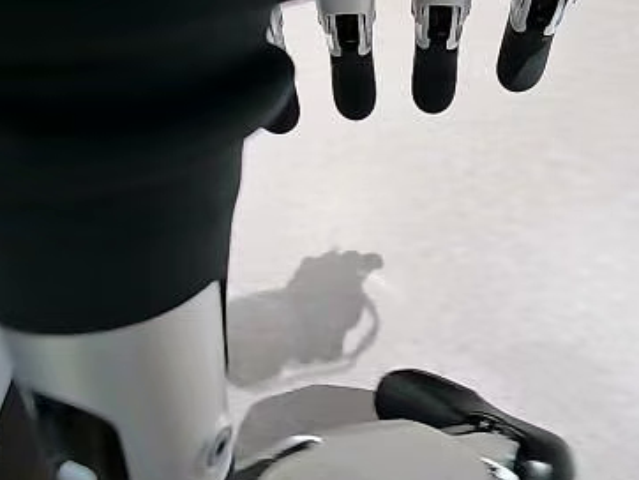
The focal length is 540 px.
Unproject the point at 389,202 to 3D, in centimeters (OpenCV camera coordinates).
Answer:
(9.1, -4.9, 70.8)

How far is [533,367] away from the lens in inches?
22.63

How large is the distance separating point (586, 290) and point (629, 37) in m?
0.315

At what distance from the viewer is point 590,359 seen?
0.548m

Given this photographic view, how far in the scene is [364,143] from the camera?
2.444ft

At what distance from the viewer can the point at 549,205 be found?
0.609 meters

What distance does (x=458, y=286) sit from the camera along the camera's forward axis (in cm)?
63.9

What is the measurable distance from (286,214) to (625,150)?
0.444 meters

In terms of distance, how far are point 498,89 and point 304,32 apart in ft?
1.082

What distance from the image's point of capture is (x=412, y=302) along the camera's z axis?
66.1 centimetres

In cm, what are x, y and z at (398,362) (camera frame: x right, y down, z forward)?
(9.4, 14.8, 64.9)

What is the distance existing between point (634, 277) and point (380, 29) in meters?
0.491

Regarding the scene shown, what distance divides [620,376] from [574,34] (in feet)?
1.363

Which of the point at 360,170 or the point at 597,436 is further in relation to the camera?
the point at 360,170

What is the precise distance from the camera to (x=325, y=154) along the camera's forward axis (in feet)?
2.524

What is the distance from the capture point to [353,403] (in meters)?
0.665

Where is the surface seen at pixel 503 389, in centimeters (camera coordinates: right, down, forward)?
(20.4, 16.7, 58.6)

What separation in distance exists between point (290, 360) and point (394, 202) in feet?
0.799

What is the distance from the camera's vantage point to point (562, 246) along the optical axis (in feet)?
1.943
